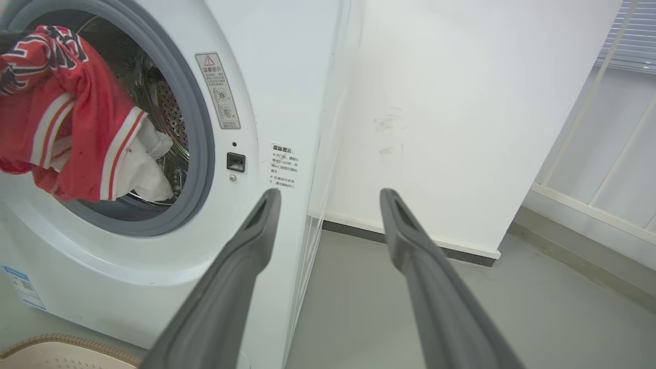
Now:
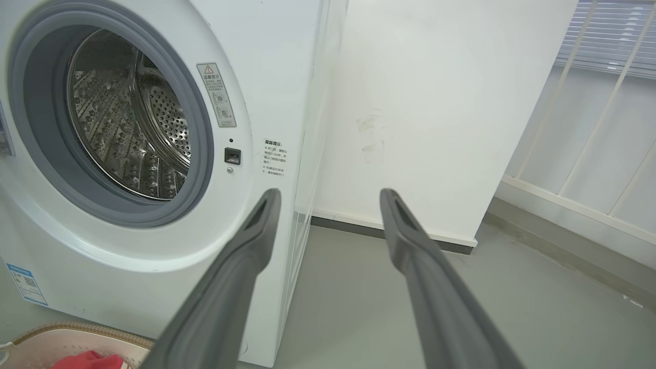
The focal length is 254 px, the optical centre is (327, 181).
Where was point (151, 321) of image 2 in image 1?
[148, 333]
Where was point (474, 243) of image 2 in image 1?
[497, 254]
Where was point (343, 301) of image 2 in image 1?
[355, 315]
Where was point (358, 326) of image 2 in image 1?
[371, 344]
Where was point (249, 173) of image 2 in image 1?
[254, 183]
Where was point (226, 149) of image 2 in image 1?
[229, 154]
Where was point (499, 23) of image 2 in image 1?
[535, 16]
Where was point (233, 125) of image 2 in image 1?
[237, 126]
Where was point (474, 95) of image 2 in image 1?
[504, 95]
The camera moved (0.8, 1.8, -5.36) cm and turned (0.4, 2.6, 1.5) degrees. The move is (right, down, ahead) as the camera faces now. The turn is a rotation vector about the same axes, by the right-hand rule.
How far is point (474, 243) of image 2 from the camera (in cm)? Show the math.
Same point in image 1: (497, 254)
Lens distortion: small
With the camera's turn undone = (497, 254) rotated by (-0.4, -2.6, -1.5) degrees = (483, 250)
Disparity in x = 483 - 474 = 9 px, too small to triangulate
Estimated depth ≈ 104.5 cm
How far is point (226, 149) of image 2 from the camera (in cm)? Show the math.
Same point in image 1: (229, 154)
Lens distortion: small
With the camera's turn undone = (229, 154) rotated by (-0.4, -2.6, -1.5) degrees = (215, 158)
Disparity in x = 215 - 226 = -11 px
Pixels from centre = 215 - 327 = -112 px
Depth = (focal length × move right - pixels from centre × move ahead) / disparity = (254 × 0.8 - (-112) × (-5.36)) / (-11) = (203.2 - 600.32) / (-11) = -397.12 / (-11) = 36.1 cm
